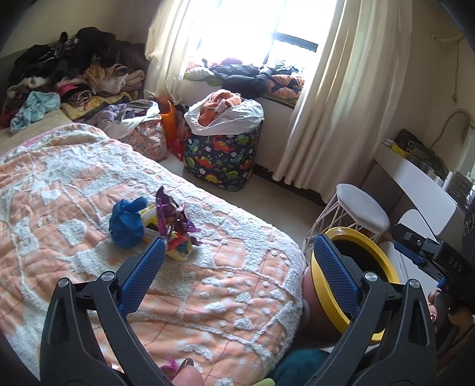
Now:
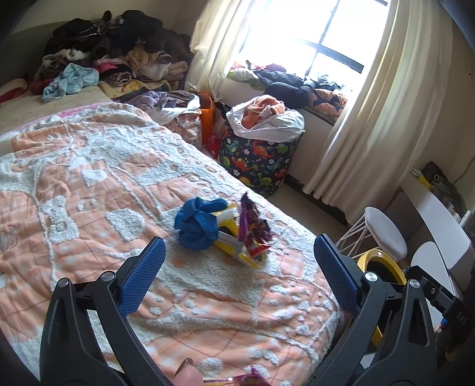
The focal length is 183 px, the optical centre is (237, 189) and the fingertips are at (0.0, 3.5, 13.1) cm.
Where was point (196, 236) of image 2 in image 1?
[122, 235]
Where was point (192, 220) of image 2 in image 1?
[117, 221]
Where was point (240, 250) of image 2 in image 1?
[164, 244]
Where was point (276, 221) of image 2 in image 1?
[214, 212]
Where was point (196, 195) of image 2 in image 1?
[131, 197]
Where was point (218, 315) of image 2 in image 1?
[144, 307]
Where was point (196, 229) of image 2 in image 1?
[121, 228]
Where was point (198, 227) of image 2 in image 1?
[122, 226]
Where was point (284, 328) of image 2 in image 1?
[219, 322]
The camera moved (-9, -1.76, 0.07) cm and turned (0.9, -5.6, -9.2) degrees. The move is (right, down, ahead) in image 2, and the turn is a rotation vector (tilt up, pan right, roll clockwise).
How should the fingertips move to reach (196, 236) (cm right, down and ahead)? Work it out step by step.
Same point in image 1: (122, 235)
Lens distortion: too large to triangulate
Depth: about 21.6 cm
Right of the camera: about -5.0 cm
Down from the camera: about 5.8 cm
Offset = (right, down, depth) - fingertips = (-5.0, 5.8, 21.6) - (0.0, 3.5, 13.1) = (-5.0, 2.3, 8.5) cm
Would the fingertips close on that exact spot? no
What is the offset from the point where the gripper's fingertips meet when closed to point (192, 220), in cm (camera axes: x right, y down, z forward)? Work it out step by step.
Same point in image 1: (117, 221)
Lens distortion: too large to triangulate
Depth: about 22.1 cm
Right of the camera: about -5.6 cm
Down from the camera: about 3.9 cm
Offset = (right, down, depth) - fingertips = (-5.6, 3.9, 22.1) - (0.0, 3.5, 13.1) = (-5.6, 0.4, 9.0) cm
Would the fingertips close on that exact spot? no
